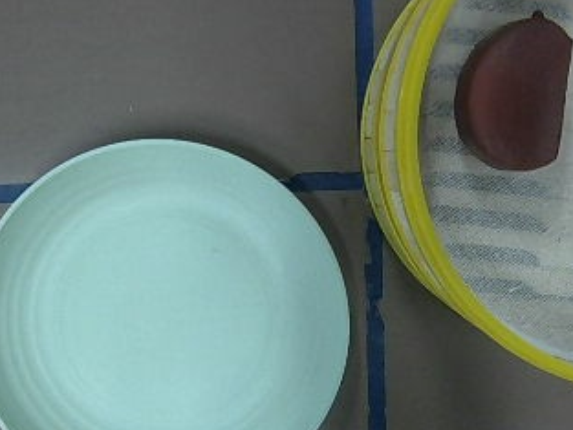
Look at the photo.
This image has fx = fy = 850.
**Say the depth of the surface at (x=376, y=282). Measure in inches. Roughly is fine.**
19

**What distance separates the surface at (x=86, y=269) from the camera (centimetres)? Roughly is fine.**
47

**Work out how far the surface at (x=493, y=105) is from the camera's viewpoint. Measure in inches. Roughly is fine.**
14

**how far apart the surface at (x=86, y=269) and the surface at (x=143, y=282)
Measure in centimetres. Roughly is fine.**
3

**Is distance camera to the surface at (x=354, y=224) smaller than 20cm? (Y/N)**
N

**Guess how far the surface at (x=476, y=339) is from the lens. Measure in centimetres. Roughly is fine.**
48

